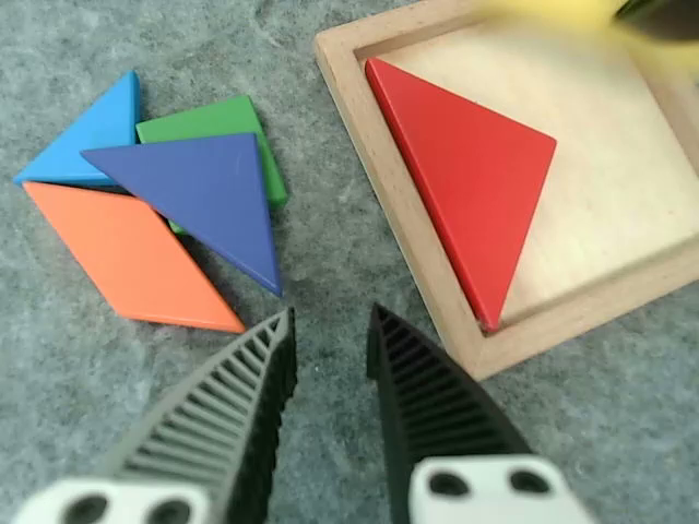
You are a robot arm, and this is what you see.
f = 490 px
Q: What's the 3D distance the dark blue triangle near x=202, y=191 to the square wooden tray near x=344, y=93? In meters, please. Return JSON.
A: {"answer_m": 0.055}
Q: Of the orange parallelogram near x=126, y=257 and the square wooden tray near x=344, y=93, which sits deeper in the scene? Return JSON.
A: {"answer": "square wooden tray"}
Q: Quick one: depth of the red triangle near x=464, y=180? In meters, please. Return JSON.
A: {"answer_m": 0.149}
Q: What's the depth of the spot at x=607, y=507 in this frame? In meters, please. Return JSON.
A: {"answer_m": 0.138}
